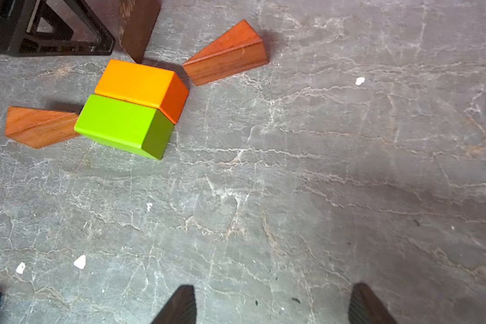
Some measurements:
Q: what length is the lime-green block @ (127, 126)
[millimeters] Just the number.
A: 67
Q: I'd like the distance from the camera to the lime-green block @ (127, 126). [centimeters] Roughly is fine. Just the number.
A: 22
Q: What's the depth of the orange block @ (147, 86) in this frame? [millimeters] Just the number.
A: 224
